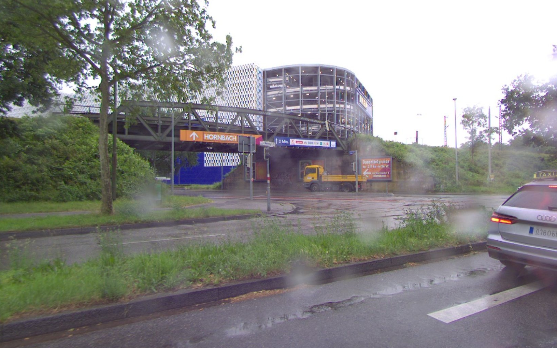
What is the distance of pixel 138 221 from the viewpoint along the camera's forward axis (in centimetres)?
1116

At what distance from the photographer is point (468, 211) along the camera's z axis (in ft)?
26.7

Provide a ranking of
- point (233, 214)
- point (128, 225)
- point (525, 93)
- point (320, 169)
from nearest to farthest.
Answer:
point (128, 225), point (233, 214), point (320, 169), point (525, 93)

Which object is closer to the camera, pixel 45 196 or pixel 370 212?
pixel 370 212

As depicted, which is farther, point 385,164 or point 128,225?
point 385,164

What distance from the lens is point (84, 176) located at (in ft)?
70.3

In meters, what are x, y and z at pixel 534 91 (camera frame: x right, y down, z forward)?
(41.60, -12.89, 55.05)

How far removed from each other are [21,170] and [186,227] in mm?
15218

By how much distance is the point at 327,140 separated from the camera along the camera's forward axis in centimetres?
4174

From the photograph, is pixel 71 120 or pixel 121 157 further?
pixel 71 120

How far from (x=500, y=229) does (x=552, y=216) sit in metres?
0.64

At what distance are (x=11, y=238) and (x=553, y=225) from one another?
11.8m

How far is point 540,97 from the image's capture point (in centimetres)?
5536

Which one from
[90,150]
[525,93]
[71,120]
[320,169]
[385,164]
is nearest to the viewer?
[90,150]

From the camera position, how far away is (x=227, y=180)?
1968 inches

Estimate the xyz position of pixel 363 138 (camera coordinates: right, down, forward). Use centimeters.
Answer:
(1057, -424, 4193)

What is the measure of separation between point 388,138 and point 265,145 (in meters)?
29.8

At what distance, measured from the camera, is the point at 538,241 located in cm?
449

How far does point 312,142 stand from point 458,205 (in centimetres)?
3145

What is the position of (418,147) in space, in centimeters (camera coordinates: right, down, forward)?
(1996, -367, 4812)

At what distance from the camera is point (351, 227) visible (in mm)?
6960

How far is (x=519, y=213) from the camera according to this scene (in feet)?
15.3

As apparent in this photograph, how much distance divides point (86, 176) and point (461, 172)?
38.7 metres
